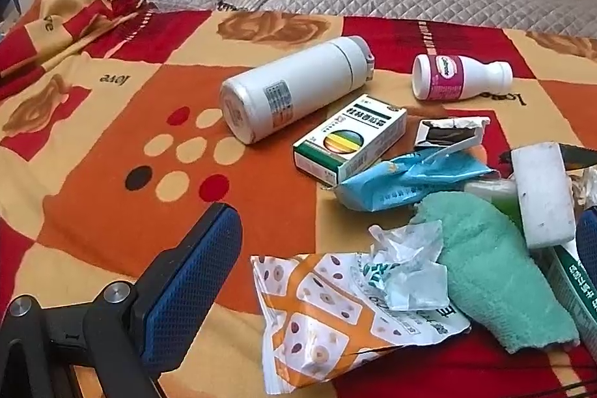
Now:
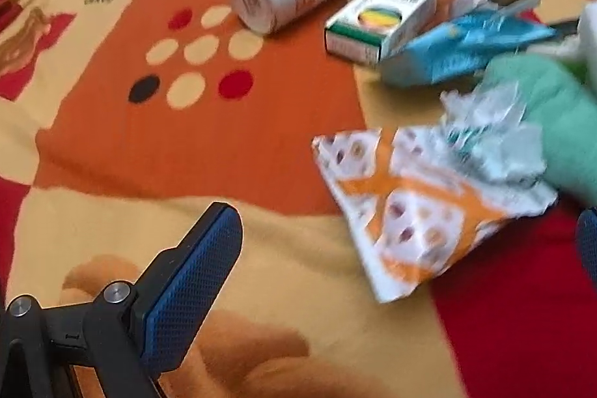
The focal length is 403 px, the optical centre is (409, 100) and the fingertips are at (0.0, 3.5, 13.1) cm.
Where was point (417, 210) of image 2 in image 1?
[310, 330]
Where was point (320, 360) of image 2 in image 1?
out of view
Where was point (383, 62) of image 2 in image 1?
[339, 186]
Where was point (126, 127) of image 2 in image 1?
[119, 210]
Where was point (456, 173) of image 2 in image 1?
[368, 300]
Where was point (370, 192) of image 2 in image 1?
[281, 309]
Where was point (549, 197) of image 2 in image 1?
[457, 327]
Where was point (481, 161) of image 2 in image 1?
[385, 294]
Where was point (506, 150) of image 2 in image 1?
[411, 287]
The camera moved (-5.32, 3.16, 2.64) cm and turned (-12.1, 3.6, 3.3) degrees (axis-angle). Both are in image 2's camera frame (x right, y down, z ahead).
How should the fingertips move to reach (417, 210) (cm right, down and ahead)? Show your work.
Match in image 1: (310, 330)
Lens distortion: too large to triangulate
Depth ≈ 14.3 cm
Right of the camera = (x − centre x) × depth ÷ focal length = (417 − 409) × 14.3 ÷ 403 = 0.3 cm
Down from the camera = (y − centre y) × depth ÷ focal length = (210 − 100) × 14.3 ÷ 403 = 3.9 cm
Offset = (right, down, depth) − fingertips = (0.3, 3.9, 14.3) − (0.0, 3.5, 13.1) = (0.3, 0.4, 1.2) cm
Is that point where the fingertips would close? maybe
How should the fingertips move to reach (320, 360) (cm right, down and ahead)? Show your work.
Match in image 1: out of view, so can't triangulate
Depth ≈ 14.6 cm
Right of the camera ≈ -3.9 cm
Down from the camera ≈ 11.4 cm
Offset = (right, down, depth) − fingertips = (-3.9, 11.4, 14.6) − (0.0, 3.5, 13.1) = (-3.9, 7.9, 1.5) cm
Is that point where the fingertips would close? no
